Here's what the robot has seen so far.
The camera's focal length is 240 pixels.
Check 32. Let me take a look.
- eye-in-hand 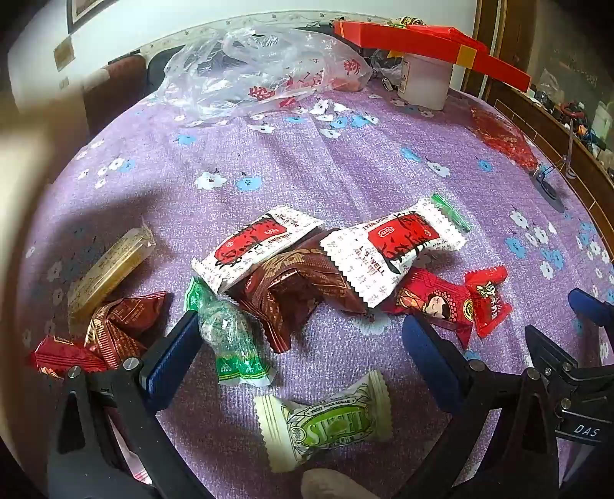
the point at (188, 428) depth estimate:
3 inches
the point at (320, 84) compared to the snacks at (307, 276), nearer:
the snacks at (307, 276)
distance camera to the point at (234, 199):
6 inches
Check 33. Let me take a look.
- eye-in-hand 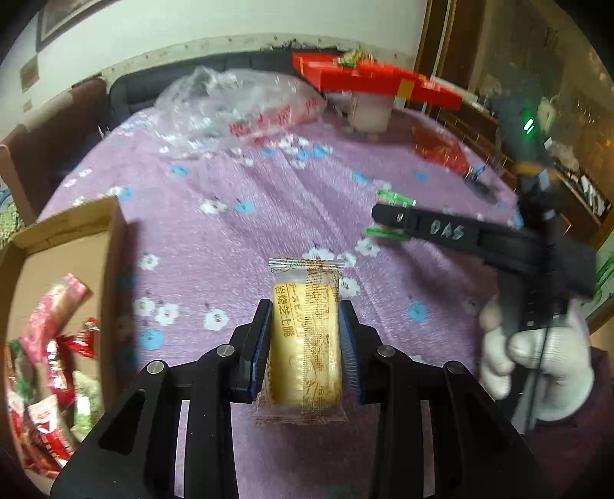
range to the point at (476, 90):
35 inches
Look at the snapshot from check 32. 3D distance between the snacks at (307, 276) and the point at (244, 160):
5 inches
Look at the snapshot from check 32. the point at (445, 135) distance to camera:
9 inches
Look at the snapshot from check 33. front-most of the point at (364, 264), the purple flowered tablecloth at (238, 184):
the point at (364, 264)
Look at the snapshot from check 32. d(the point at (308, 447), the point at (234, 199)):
6 inches
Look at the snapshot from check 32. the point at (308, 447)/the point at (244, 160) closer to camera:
the point at (308, 447)
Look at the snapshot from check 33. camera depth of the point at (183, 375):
3 inches
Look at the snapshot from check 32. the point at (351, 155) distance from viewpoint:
8 inches
